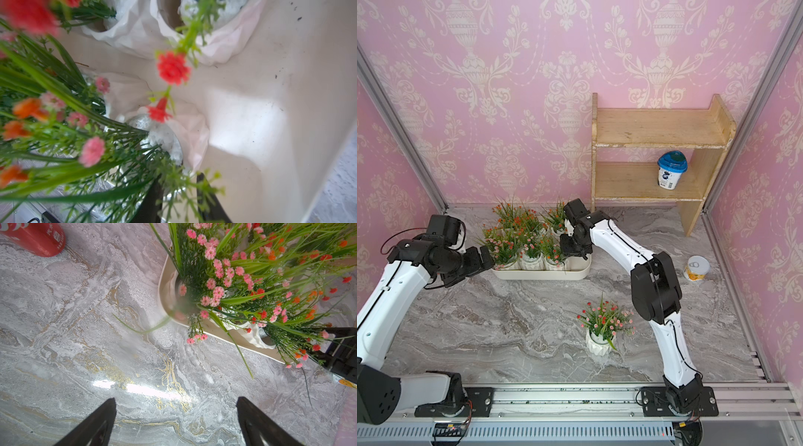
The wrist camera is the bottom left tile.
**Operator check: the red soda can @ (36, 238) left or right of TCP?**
Easy: left.

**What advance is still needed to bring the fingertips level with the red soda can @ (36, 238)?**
About 5.6 in along the axis.

